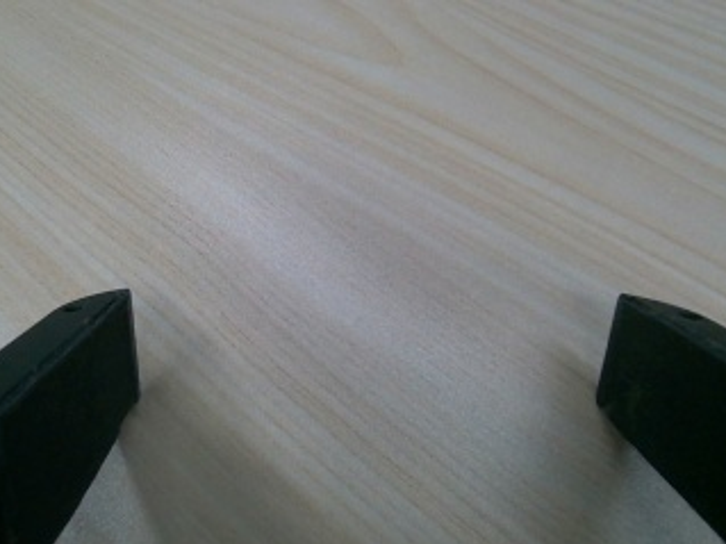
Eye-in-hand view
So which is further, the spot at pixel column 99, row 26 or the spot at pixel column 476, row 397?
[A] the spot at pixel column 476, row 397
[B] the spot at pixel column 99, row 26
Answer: B
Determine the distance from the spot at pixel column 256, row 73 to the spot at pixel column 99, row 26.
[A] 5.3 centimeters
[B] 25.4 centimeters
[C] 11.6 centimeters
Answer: A
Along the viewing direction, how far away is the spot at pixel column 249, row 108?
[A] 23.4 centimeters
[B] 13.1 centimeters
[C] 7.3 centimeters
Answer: B
